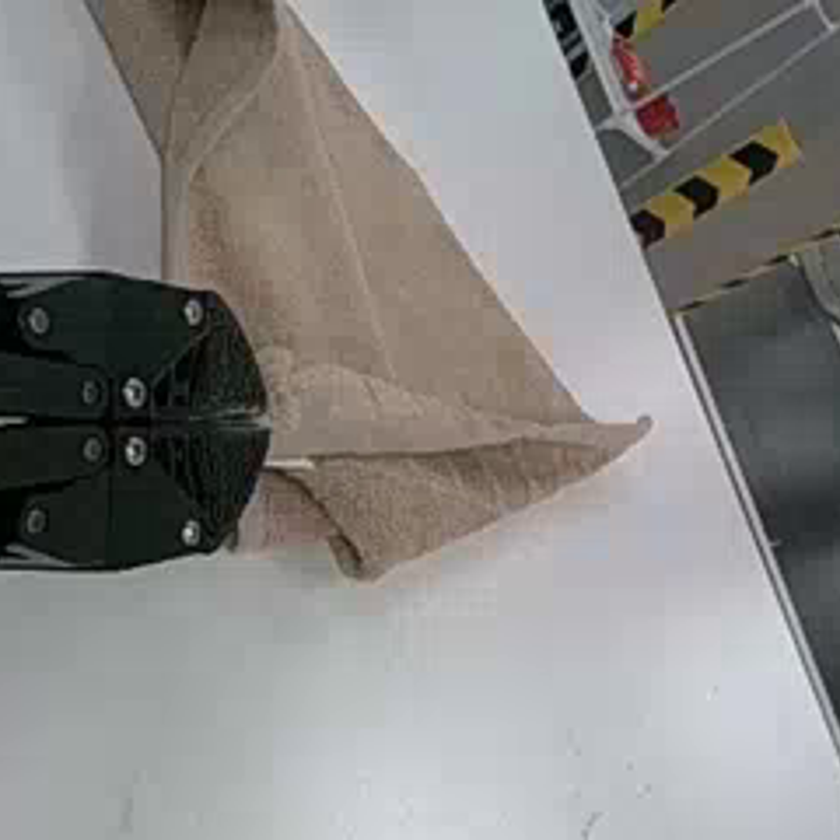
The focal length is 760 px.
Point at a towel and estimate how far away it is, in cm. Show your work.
Position in the image: (348, 295)
Edges: (119, 71), (503, 516)
Size in the image = sqrt((503 - 119)**2 + (516 - 71)**2) = 588 px
True size ~ 25.9 cm
Distance from the camera = focal length * true size / size in the image = 760 * 25.9 / 588 = 33.5 cm
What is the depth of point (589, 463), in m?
0.44
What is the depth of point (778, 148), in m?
2.16
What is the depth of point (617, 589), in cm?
43.4
